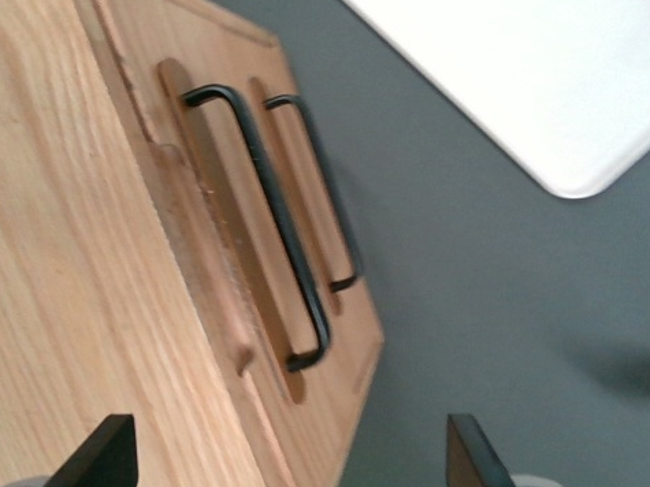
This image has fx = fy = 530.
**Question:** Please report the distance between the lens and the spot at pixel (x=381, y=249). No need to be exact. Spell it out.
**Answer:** Fifty-seven centimetres

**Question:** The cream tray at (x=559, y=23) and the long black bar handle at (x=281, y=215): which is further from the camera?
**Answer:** The cream tray

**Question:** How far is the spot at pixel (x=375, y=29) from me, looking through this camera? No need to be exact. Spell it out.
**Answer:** Fifty-two centimetres

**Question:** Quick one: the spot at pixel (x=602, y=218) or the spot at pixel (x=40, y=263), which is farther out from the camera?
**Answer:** The spot at pixel (x=602, y=218)

